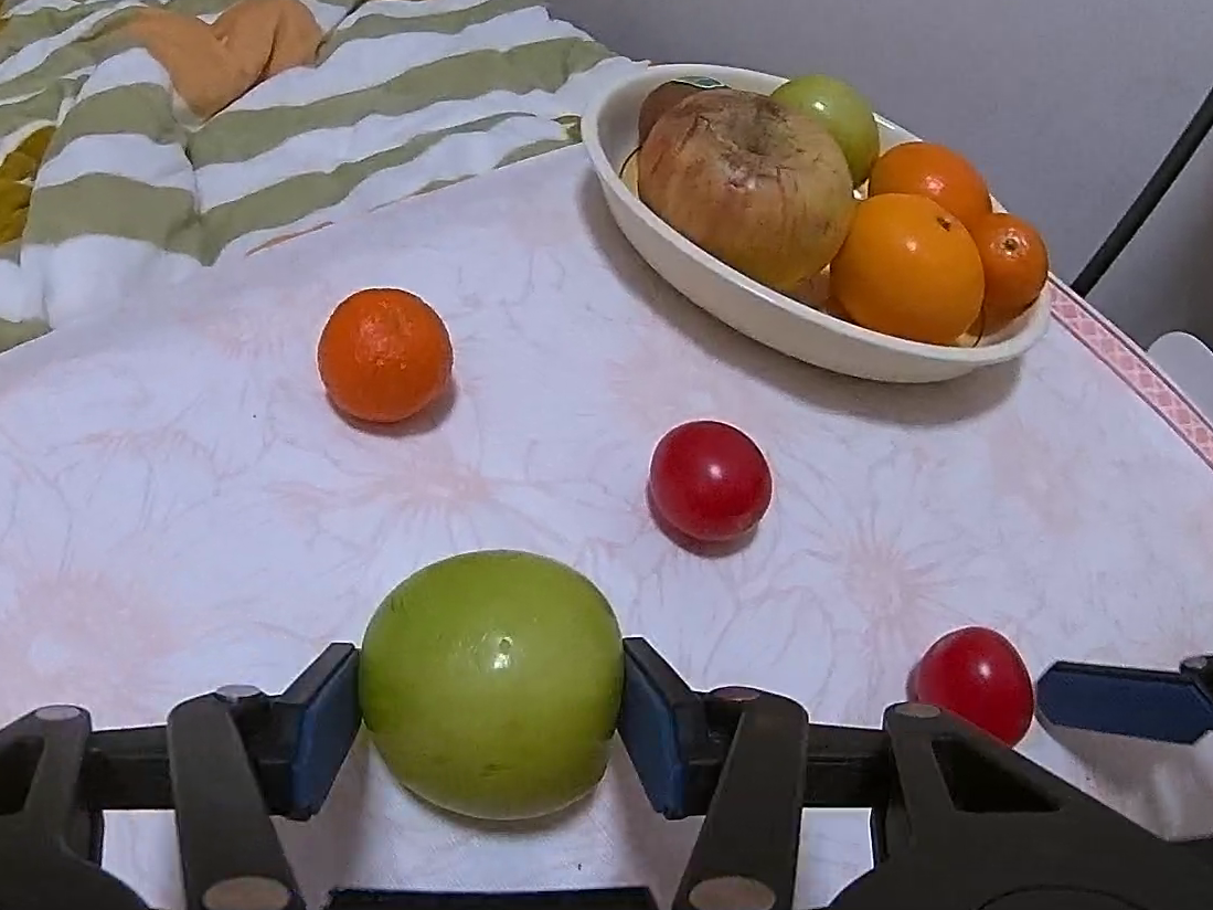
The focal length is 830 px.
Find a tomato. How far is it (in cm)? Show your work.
Position in the image: (709, 479)
Endpoints: (709, 420), (709, 552)
Span in pixels = 552 − 420 = 132 px
True span ≈ 3.4 cm
Distance from the camera = focal length × true span ÷ span in pixels = 830 × 3.4 ÷ 132 = 21.4 cm
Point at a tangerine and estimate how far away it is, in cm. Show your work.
Position in the image: (386, 355)
Endpoints: (385, 287), (385, 427)
Span in pixels = 427 − 287 = 140 px
True span ≈ 3.7 cm
Distance from the camera = focal length × true span ÷ span in pixels = 830 × 3.7 ÷ 140 = 21.9 cm
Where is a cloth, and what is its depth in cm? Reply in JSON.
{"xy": [160, 546], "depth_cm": 19.3}
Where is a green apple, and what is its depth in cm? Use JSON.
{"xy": [491, 684], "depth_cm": 13.0}
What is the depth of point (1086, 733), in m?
0.187
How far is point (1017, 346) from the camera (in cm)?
23.9
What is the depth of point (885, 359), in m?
0.231
